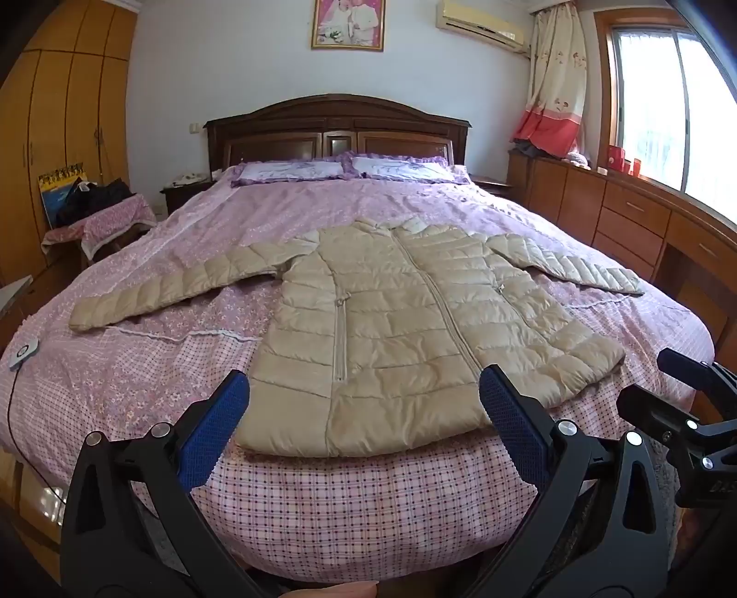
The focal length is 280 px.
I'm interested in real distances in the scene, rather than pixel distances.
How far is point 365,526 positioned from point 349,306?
0.27 m

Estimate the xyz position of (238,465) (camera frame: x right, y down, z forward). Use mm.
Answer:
(-103, 141, 181)

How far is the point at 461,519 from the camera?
15.8cm

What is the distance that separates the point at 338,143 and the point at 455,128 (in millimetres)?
986

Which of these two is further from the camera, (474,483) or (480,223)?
(480,223)

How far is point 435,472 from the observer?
0.626ft

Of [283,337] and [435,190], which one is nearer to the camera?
[283,337]

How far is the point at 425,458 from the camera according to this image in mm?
201

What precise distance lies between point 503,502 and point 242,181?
5.545 ft

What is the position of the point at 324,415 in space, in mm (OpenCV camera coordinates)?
(-33, 102, 218)

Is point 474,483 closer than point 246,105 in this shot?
Yes

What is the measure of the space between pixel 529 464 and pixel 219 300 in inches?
15.94

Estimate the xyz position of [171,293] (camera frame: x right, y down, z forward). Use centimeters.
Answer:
(-31.3, 0.1, 37.9)

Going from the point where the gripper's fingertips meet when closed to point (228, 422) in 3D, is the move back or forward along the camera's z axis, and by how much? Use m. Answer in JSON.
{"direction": "back", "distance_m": 0.047}

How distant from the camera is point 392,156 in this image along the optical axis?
1.89 metres

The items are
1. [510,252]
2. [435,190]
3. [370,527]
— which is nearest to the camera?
[370,527]

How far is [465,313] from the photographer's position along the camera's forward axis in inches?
13.44

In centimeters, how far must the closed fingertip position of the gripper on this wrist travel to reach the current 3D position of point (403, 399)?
12.1

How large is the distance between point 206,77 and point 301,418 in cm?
249.9

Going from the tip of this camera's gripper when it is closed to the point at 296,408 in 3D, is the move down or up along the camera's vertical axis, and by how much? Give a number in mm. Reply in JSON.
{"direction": "down", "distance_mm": 64}

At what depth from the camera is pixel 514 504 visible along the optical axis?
0.522 ft

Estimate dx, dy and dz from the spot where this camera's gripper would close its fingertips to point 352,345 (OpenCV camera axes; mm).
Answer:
(-13, 23, 179)

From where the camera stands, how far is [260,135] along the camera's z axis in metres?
1.75

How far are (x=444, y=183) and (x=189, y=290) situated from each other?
161.3cm

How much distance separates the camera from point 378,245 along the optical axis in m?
0.56

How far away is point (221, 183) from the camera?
1405 millimetres

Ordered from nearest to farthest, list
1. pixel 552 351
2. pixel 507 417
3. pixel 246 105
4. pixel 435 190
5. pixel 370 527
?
pixel 507 417
pixel 370 527
pixel 552 351
pixel 435 190
pixel 246 105
